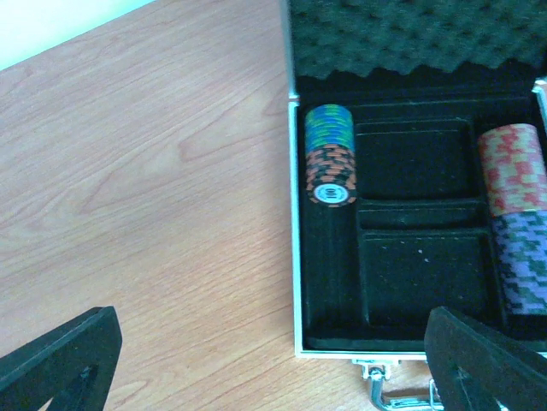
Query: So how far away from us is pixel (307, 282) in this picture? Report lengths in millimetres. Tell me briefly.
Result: It's roughly 258 mm from the lens.
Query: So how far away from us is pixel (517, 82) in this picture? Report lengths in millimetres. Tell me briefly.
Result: It's roughly 261 mm from the lens.
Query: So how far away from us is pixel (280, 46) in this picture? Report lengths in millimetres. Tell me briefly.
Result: It's roughly 347 mm from the lens.
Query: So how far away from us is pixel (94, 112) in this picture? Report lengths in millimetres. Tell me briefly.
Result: It's roughly 348 mm from the lens.
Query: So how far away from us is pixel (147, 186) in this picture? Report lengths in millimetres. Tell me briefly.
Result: It's roughly 318 mm from the lens.
